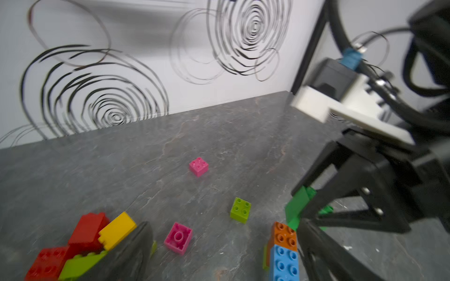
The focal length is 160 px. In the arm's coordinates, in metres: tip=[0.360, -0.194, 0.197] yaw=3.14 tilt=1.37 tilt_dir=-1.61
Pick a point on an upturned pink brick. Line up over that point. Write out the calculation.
Upturned pink brick: pixel (178, 238)
Going straight down, the gripper lands: below the image
Gap right in the image: about -0.044 m
Gap up in the image: about 0.064 m
Image right, in the arm's axes = (cos(yaw), sin(yaw)) = (cos(3.14), sin(3.14)) = (-1.000, 0.002)
Image up, in the arm's axes = (-sin(yaw), cos(yaw)) = (-0.002, -1.000)
Move = gap right * image right + gap up * image up = -0.044 * (-1.000, 0.002) + 0.064 * (-0.002, -1.000) = (0.044, -0.064) m
Target = tip + move = (0.360, -0.194) + (0.044, -0.064) = (0.404, -0.258) m
Distance to move = sqrt(0.044^2 + (-0.064)^2) = 0.078 m
Lined up already (within 0.02 m)? 0.078 >= 0.02, so no
